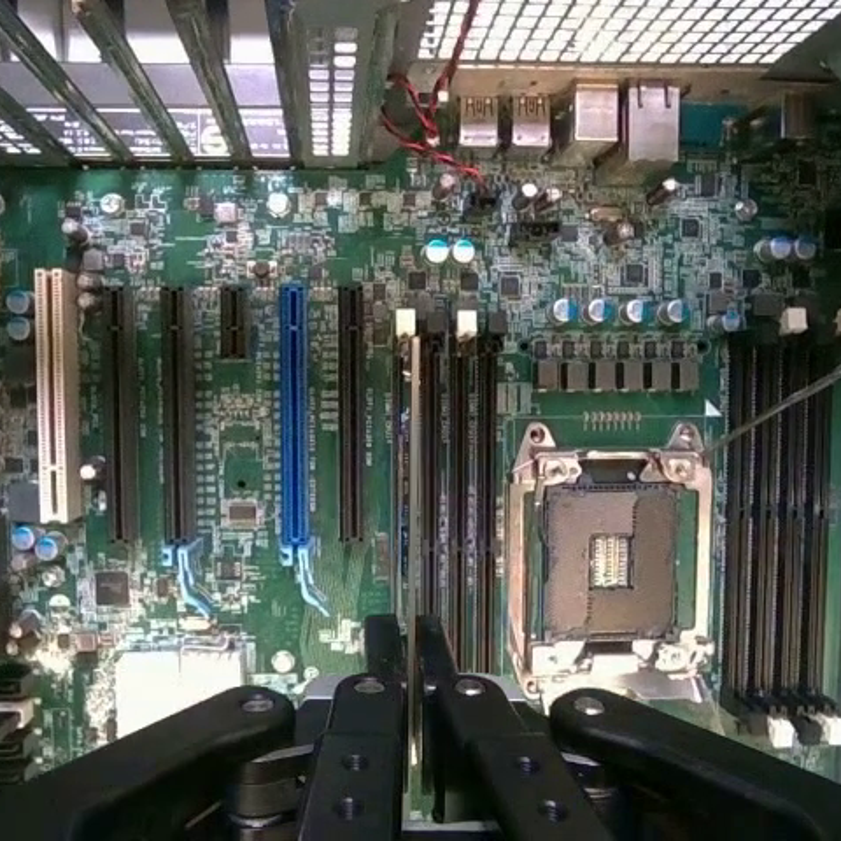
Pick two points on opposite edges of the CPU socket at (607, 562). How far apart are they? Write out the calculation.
Real size ≈ 7.7 cm
Opposite edges: (505, 562), (710, 562)
Size in pixels = 710 − 505 = 205 px
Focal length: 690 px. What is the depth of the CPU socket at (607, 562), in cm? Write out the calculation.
Depth = focal length × real size / size in pixels = 690 × 7.7 / 205 = 25.9 cm
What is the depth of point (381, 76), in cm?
17.5
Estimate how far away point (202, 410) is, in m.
0.247
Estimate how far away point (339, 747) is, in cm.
8.9
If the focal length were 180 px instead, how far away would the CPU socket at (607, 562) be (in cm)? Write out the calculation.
Depth = focal length × real size / size in pixels = 180 × 7.7 / 205 = 6.8 cm
